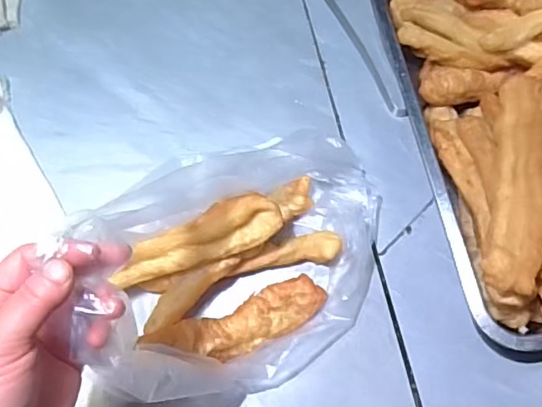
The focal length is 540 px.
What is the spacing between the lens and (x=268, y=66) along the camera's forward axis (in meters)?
0.65

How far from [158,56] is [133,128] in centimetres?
10.2

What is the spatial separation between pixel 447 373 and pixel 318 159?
0.24m

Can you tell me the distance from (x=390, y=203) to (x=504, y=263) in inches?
5.95

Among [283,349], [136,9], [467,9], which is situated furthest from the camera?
[136,9]

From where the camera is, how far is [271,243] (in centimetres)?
54.1

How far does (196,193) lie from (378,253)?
21.4 cm

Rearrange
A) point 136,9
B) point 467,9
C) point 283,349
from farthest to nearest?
point 136,9, point 467,9, point 283,349

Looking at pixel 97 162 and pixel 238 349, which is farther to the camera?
pixel 97 162

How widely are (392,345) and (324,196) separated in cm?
16.4

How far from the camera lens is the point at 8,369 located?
27.6cm

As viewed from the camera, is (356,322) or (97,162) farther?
(97,162)

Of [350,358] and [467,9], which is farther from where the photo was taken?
[467,9]

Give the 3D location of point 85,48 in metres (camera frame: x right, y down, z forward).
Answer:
(-0.228, -0.190, 0.661)

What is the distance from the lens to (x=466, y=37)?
1.837 feet

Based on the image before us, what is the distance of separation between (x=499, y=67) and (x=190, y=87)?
13.39 inches

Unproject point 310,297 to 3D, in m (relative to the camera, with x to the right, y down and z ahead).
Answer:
(0.038, 0.091, 0.522)

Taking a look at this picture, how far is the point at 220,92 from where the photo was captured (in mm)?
632

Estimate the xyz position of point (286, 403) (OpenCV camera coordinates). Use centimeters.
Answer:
(1.5, 18.8, 50.7)

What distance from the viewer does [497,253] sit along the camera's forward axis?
0.46 m

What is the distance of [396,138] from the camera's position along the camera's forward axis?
602 mm

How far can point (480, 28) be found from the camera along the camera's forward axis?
0.56 metres

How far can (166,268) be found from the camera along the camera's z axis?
51.1cm
